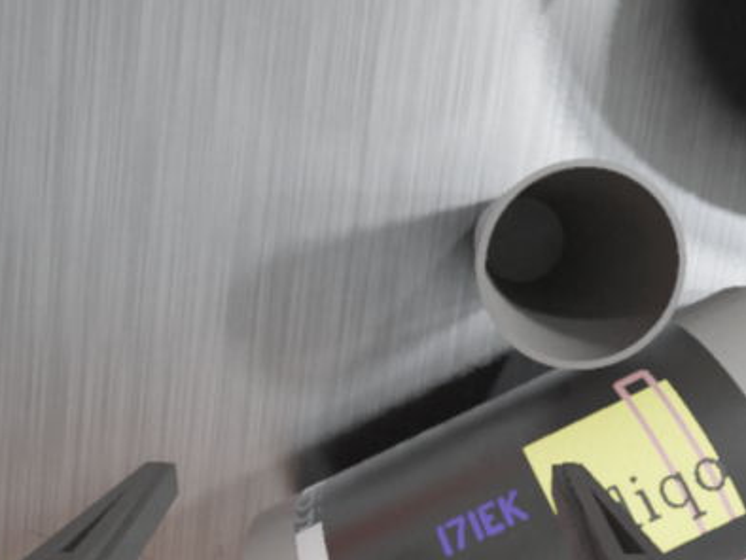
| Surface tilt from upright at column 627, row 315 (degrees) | 8 |
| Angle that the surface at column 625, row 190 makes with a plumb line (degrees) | 8 |
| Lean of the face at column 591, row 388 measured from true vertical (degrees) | 19 |
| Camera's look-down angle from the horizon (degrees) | 81 |
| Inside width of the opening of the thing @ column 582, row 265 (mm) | 44 |
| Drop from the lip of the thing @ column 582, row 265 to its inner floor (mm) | 63 |
